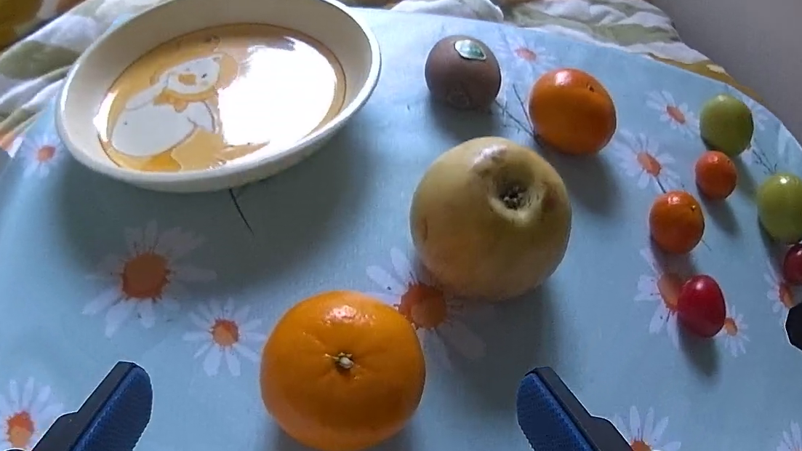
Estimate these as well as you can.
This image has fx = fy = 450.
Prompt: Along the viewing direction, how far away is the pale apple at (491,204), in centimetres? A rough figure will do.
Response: 16

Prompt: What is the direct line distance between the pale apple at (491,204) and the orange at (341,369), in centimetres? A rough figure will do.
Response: 8

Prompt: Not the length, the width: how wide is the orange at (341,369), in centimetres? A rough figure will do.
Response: 6

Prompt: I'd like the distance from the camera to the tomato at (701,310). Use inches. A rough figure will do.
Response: 7

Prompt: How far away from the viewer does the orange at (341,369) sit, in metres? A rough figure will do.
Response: 0.14

